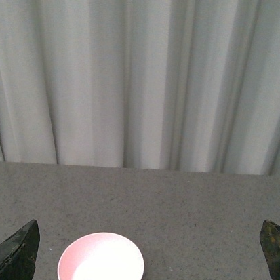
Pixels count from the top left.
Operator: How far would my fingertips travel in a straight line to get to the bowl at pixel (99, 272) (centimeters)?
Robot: 35.7 cm from the fingertips.
